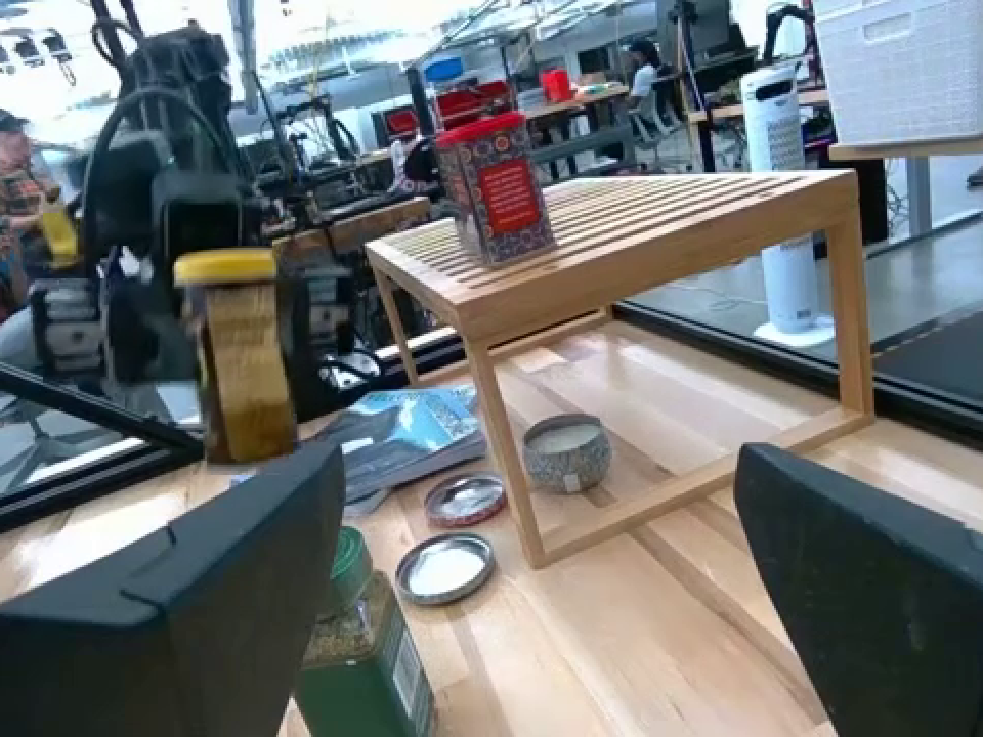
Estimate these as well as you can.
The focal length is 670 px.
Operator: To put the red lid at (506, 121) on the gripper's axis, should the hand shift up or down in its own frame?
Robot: Up
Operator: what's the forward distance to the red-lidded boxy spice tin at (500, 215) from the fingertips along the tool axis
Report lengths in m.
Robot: Approx. 0.299 meters
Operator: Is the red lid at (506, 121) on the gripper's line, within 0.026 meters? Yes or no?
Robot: No
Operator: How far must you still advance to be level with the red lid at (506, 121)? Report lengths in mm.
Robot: Approx. 303 millimeters
